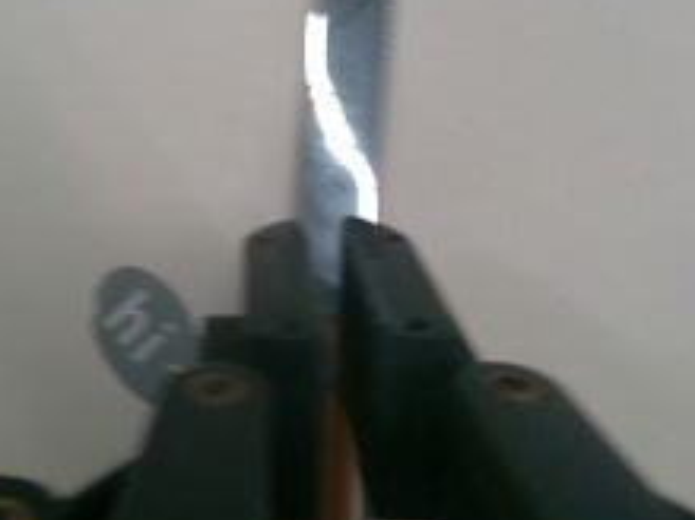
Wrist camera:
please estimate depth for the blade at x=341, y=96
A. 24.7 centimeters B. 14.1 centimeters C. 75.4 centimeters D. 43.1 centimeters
B. 14.1 centimeters

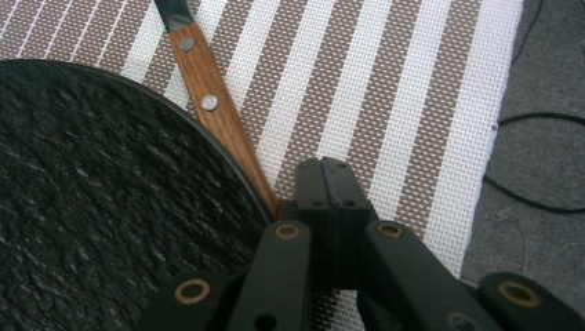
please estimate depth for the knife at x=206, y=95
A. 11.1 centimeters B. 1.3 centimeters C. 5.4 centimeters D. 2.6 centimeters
A. 11.1 centimeters

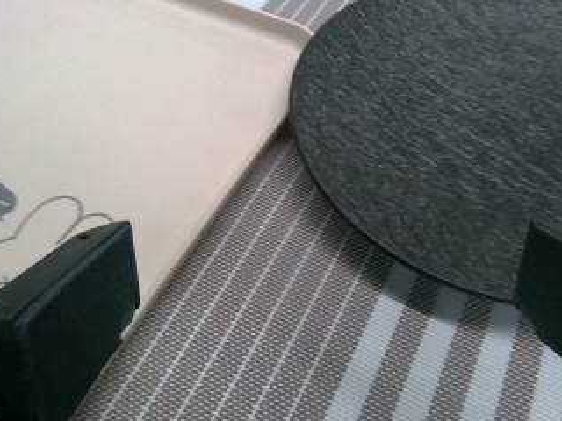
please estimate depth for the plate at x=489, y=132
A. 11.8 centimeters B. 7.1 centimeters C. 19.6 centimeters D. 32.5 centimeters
C. 19.6 centimeters

